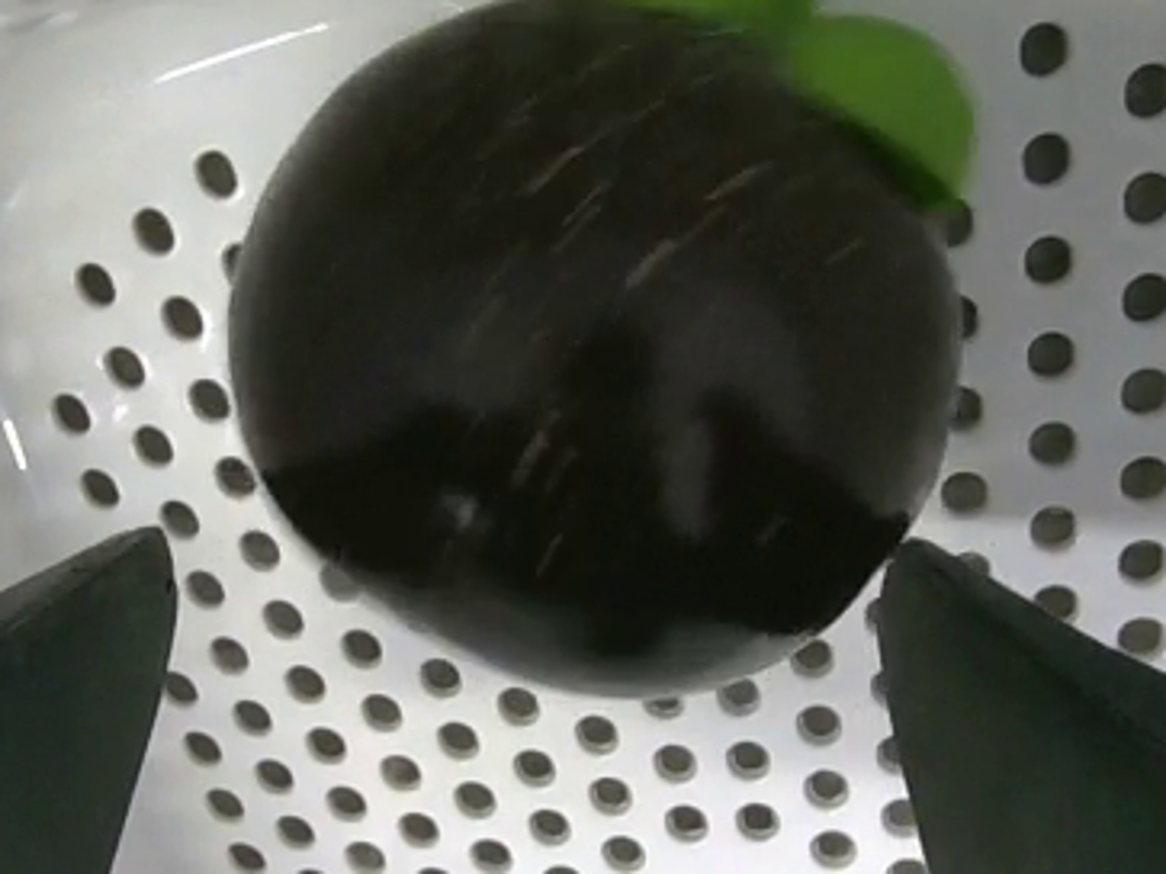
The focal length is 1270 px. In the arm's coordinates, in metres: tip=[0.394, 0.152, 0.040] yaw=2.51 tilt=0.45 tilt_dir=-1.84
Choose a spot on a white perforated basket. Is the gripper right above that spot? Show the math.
White perforated basket: pixel (33, 98)
Going straight down, the gripper lands at: (549, 485)
Offset right in the image ≈ -0.061 m
Offset up in the image ≈ 0.050 m
Image right, in the arm's axes = (cos(yaw), sin(yaw)) = (cos(2.51), sin(2.51)) = (-0.807, 0.590)
Image up, in the arm's axes = (-sin(yaw), cos(yaw)) = (-0.590, -0.807)
Move = offset right × image right + offset up × image up = -0.061 × (-0.807, 0.590) + 0.050 × (-0.590, -0.807) = (0.020, -0.076) m
Target = tip + move = (0.394, 0.152) + (0.020, -0.076) = (0.414, 0.076) m
Length of the move = √(0.020² + (-0.076)²) = 0.079 m
Lined up (within 0.02 m)? 0.079 ≥ 0.02, so no
